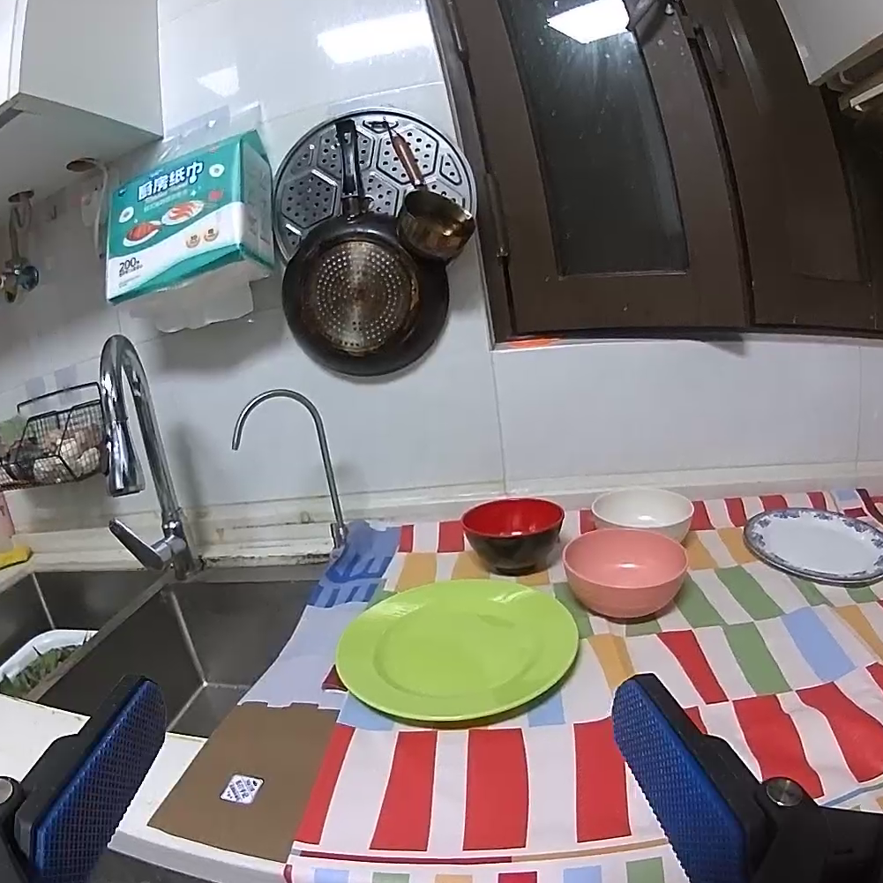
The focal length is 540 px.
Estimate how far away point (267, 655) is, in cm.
79.7
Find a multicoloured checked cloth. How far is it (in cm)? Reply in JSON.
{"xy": [520, 820], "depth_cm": 29.7}
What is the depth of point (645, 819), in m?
0.272
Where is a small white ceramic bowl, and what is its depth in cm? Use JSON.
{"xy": [657, 510], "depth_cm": 63.7}
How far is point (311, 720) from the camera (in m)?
0.430
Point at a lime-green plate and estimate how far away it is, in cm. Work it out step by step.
Position in the image: (451, 649)
Edges: (336, 664), (577, 638)
Apparent size = sqrt((577 - 336)^2 + (664 - 638)^2) = 242 px
True size: about 21.4 cm
Depth = focal length * true size / apparent size = 540 * 21.4 / 242 = 47.8 cm
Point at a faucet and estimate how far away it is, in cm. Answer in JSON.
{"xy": [339, 522], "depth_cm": 73.1}
